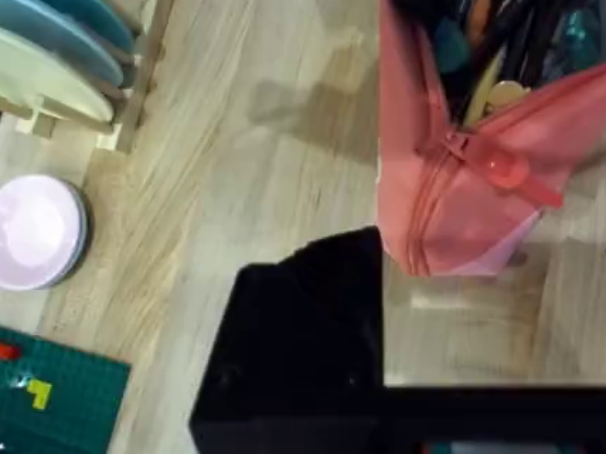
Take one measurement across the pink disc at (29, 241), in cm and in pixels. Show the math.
Physical span ≈ 7.7 cm
Edges: (29, 176), (29, 289)
Span in pixels = 289 - 176 = 113 px
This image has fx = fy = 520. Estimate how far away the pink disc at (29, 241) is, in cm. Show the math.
Depth = focal length · physical span / span in pixels = 520 · 7.7 / 113 = 35.4 cm
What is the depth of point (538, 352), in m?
0.292
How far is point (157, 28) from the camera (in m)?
0.369
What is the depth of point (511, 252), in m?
0.285
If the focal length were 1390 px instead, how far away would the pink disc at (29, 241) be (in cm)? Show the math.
Depth = focal length · physical span / span in pixels = 1390 · 7.7 / 113 = 94.7 cm
